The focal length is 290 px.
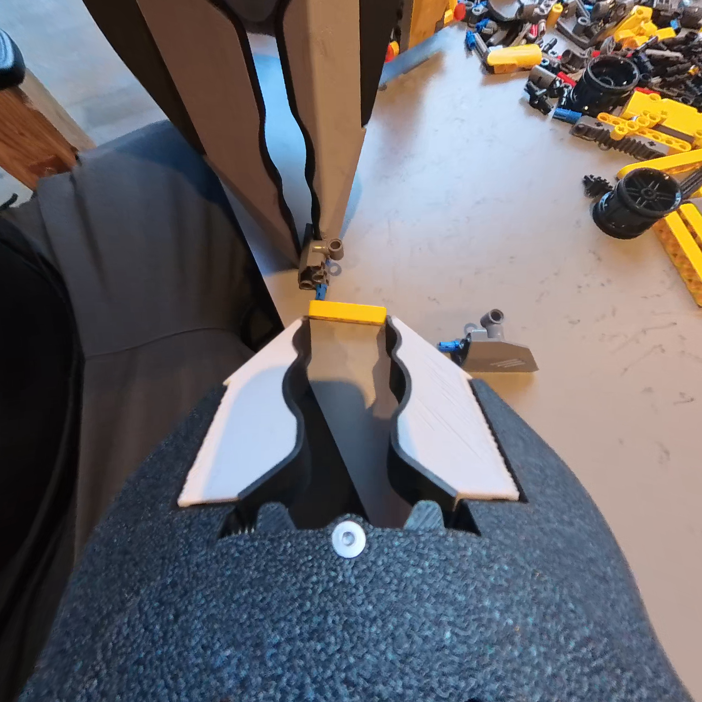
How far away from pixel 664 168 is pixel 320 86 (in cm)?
20.7

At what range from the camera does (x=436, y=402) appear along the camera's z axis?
0.087 m

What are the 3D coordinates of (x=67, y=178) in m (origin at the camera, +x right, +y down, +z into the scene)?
(-0.275, -0.167, 0.286)

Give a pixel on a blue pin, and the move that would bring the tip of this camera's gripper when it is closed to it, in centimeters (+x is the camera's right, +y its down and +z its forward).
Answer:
[450,346], offset (5.0, 1.2, -0.8)

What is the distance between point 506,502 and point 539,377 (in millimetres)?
105

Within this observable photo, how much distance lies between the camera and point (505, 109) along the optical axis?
0.198 metres

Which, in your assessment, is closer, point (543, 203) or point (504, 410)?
point (504, 410)

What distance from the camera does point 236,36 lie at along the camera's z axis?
91mm

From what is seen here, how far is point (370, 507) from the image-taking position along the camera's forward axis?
13.0 cm

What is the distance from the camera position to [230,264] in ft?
0.927

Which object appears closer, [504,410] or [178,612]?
[178,612]

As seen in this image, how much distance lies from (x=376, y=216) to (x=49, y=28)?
222.9cm

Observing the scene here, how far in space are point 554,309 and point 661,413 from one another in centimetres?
6.7

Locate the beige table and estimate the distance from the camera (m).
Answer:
(475, 227), 0.172 m

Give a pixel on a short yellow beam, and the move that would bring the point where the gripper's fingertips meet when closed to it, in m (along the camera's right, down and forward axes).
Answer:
(347, 313), offset (-0.001, -0.005, -0.004)

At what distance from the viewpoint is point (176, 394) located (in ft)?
0.733

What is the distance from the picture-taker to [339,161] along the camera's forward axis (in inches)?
4.76

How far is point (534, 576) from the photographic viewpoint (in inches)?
1.86

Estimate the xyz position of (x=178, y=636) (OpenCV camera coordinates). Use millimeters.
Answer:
(-24, 40, 41)
